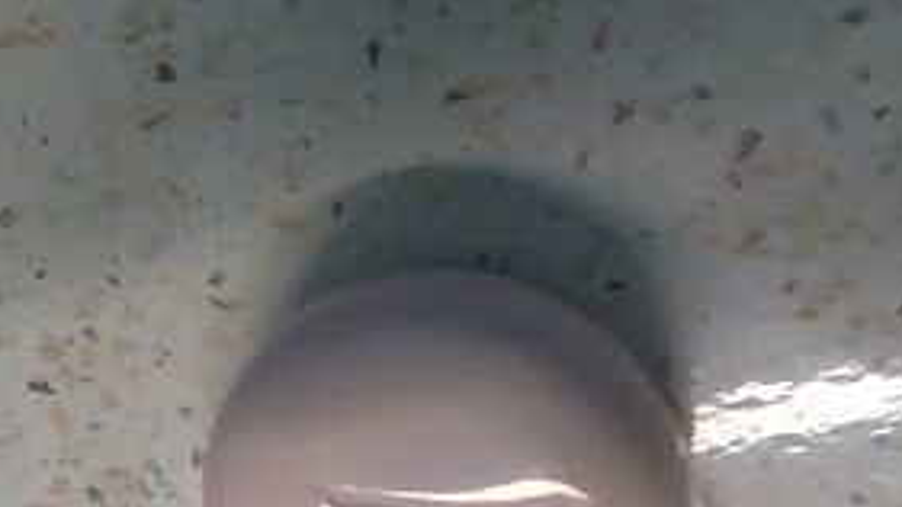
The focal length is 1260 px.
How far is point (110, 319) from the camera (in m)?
0.138
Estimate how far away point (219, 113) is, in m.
0.128
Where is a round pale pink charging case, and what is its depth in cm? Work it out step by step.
Pixel: (444, 466)
Endpoints: (207, 498), (688, 498)
Apparent size = 688 − 207 = 481 px
Actual size ≈ 4.8 cm
Depth = focal length × actual size ÷ apparent size = 1260 × 4.8 ÷ 481 = 12.6 cm
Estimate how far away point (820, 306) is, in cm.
12.8
